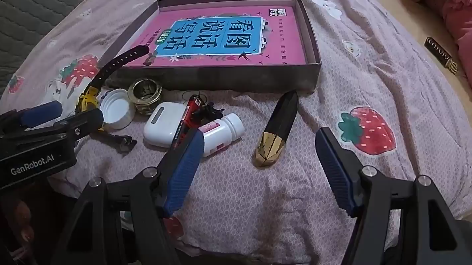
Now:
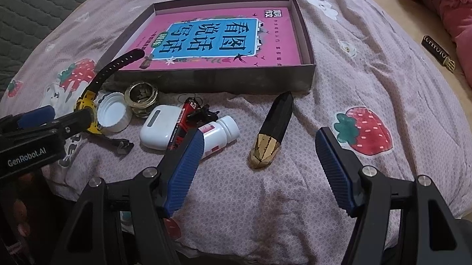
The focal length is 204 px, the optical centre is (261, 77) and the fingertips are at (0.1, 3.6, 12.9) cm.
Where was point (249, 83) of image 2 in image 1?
[254, 81]
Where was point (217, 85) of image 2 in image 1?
[221, 82]
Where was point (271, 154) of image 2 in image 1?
[276, 153]
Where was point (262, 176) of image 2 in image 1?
[267, 174]
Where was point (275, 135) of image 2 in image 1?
[280, 134]
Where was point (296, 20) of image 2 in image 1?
[301, 19]
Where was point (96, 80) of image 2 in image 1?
[99, 76]
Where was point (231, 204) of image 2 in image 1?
[235, 203]
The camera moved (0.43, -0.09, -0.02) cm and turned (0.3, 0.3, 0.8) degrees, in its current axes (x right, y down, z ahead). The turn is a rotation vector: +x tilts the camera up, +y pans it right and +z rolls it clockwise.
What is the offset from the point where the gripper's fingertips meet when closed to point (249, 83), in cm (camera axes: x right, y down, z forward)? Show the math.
Same point in image 1: (254, 81)
Lens distortion: small
Without the rotation = (254, 81) rotated by (-0.3, -0.3, -0.8) degrees = (253, 82)
Parallax in x = 253 - 249 = 4 px, too small to triangulate
Depth by eye ≈ 22.7 cm
Right of the camera = (x - centre x) * depth / focal length = (249 - 261) * 22.7 / 204 = -1.3 cm
Down from the camera = (y - centre y) * depth / focal length = (83 - 77) * 22.7 / 204 = 0.7 cm
From the fingertips = (right, down, depth) - fingertips = (-1.3, 0.7, 22.7) - (0.1, 3.6, 12.9) = (-1.4, -2.9, 9.8) cm
Between the fingers? no
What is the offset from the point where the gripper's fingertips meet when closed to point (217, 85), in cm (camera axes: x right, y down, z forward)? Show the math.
Same point in image 1: (221, 82)
Lens distortion: small
Without the rotation = (221, 82) rotated by (-0.3, -0.3, -0.8) degrees = (220, 84)
Parallax in x = 220 - 217 = 3 px, too small to triangulate
Depth by eye ≈ 22.9 cm
Right of the camera = (x - centre x) * depth / focal length = (217 - 261) * 22.9 / 204 = -4.9 cm
Down from the camera = (y - centre y) * depth / focal length = (85 - 77) * 22.9 / 204 = 0.9 cm
From the fingertips = (right, down, depth) - fingertips = (-4.9, 0.9, 22.9) - (0.1, 3.6, 12.9) = (-5.0, -2.7, 10.0) cm
Between the fingers? no
